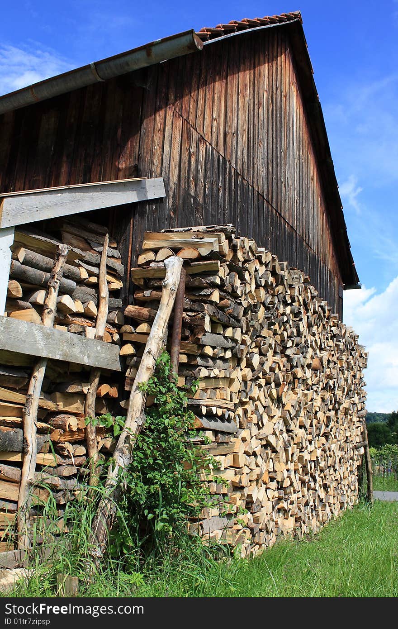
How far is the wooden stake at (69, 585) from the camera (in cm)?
334.4
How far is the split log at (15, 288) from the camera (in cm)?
425.0
